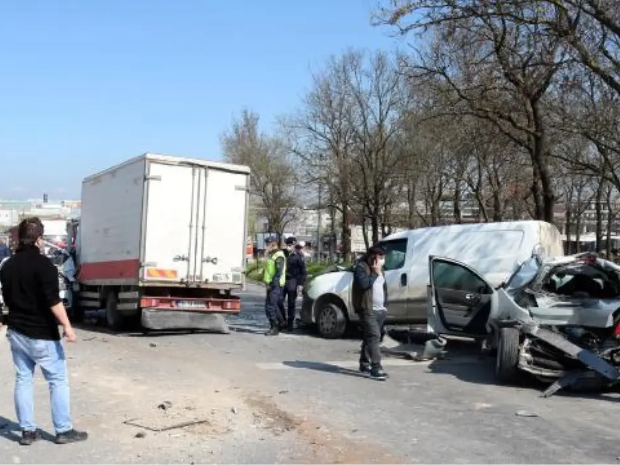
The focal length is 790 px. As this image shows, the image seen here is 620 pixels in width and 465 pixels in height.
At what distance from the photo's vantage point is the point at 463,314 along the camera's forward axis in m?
12.0

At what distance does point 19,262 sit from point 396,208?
33.3 meters

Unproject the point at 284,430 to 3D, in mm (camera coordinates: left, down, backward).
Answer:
(228, 1764, -7020)

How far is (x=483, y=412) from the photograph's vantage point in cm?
812

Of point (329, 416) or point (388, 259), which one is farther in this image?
point (388, 259)

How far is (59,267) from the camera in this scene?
18384 millimetres

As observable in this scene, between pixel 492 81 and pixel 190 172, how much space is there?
736 centimetres

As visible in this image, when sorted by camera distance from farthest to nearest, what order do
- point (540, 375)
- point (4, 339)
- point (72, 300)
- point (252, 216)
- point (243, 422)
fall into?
point (252, 216), point (72, 300), point (4, 339), point (540, 375), point (243, 422)

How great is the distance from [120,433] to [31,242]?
1840mm

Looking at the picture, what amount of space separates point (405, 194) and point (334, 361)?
1039 inches

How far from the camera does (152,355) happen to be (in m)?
12.0

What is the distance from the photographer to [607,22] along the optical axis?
42.0 feet

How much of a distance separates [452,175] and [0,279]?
2884 centimetres

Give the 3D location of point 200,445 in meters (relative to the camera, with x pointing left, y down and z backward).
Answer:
(0.89, 1.74, -6.39)

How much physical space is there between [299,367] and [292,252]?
16.2 feet

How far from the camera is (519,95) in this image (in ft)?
60.5

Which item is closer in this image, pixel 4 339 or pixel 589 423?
pixel 589 423

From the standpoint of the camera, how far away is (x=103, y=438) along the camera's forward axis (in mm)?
6599

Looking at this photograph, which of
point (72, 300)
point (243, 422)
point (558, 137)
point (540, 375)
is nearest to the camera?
point (243, 422)

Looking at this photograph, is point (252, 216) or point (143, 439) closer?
point (143, 439)

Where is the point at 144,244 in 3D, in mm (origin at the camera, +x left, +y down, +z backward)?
(3007, 217, -14209)

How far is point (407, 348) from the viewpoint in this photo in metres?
13.0

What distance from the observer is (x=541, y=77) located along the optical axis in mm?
16616
